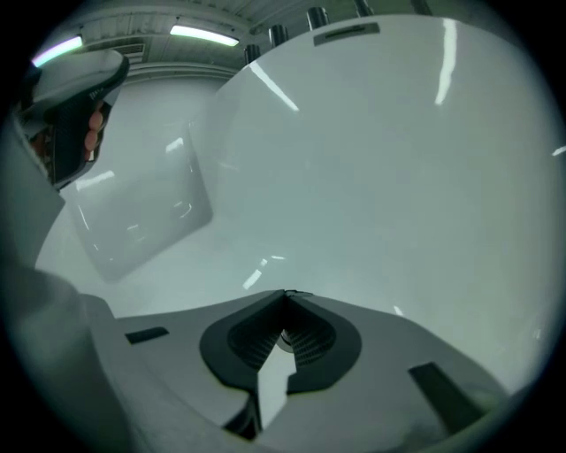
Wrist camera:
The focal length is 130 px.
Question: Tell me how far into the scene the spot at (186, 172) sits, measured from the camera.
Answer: roughly 417 mm

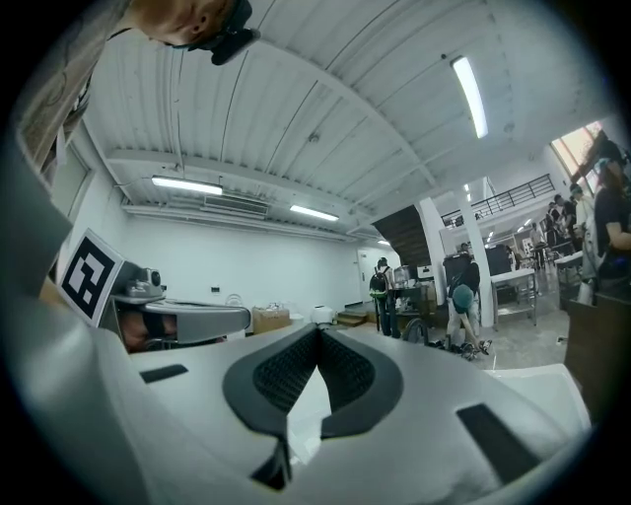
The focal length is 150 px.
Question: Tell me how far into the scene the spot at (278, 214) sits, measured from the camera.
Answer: roughly 3665 mm

